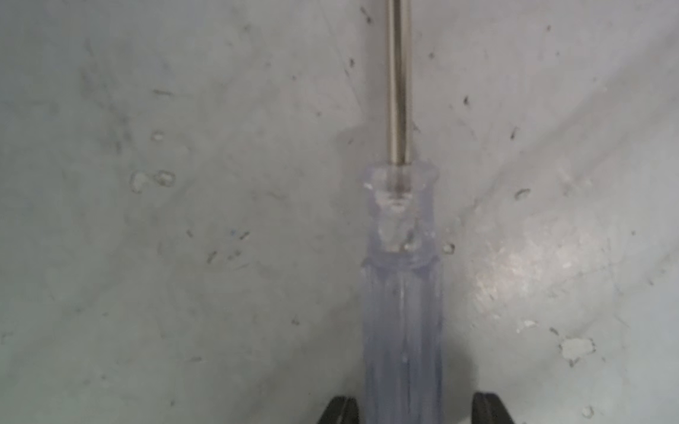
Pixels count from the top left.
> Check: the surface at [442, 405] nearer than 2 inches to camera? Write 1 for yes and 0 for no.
0
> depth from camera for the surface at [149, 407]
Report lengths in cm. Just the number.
10.0
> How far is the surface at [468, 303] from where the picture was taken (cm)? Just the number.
9.0
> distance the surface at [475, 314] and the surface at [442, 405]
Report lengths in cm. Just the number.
2.4
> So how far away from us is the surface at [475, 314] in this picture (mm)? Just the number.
91
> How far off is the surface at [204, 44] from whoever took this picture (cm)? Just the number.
7.7
